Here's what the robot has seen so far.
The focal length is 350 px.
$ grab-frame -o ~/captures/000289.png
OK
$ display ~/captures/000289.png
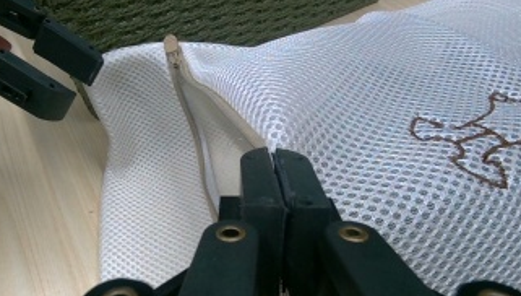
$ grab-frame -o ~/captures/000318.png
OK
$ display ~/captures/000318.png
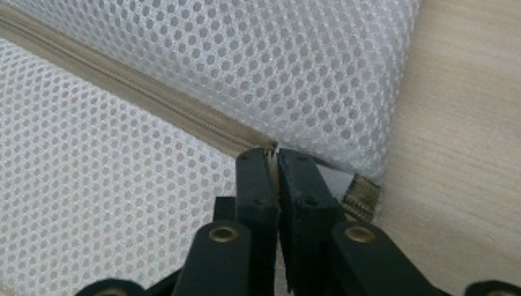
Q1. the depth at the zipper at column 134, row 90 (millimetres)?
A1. 130 millimeters

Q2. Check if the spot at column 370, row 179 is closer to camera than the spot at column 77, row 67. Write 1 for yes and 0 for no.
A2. 1

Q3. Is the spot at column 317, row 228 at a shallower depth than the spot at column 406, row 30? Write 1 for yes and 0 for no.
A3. 1

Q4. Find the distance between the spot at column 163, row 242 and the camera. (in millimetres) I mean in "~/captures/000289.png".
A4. 223 millimeters

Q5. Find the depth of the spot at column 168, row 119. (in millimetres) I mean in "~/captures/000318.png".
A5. 121 millimeters

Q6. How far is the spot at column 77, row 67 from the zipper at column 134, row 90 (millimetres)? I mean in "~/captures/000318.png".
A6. 35 millimeters

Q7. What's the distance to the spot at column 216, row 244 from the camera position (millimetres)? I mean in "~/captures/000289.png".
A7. 68 millimeters

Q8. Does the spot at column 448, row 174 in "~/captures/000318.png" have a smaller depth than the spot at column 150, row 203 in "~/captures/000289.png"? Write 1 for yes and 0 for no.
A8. 1

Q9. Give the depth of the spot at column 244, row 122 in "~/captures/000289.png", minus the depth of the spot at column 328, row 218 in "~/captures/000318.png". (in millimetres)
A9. 83 millimeters

